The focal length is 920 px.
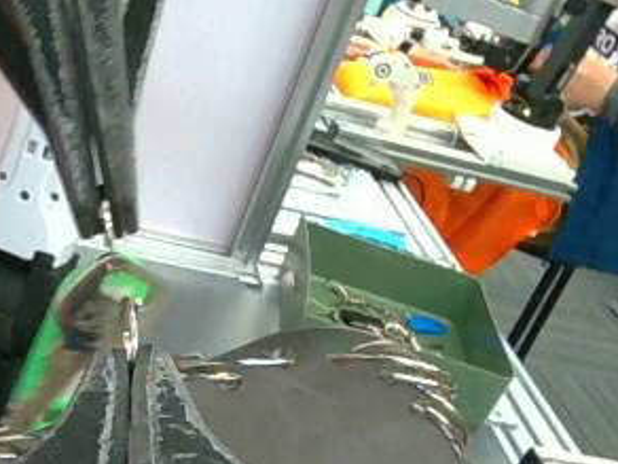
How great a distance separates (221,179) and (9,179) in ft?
1.34

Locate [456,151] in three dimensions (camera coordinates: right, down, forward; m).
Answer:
(0.215, -0.123, 1.471)

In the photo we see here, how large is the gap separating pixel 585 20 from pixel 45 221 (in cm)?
110.6

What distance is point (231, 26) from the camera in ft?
2.78

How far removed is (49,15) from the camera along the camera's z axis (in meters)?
0.16

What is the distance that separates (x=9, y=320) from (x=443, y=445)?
442mm

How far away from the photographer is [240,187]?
3.063 feet

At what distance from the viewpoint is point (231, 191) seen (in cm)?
93.5

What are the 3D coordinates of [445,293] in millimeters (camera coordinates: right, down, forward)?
(137, 65, 1001)

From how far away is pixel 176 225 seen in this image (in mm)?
940

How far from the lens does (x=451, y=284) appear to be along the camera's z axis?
3.280ft

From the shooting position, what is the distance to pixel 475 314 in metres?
0.97

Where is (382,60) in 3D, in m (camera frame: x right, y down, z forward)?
(0.101, -0.258, 1.424)

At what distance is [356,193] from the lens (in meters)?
1.24

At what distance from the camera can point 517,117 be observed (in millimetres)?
1540
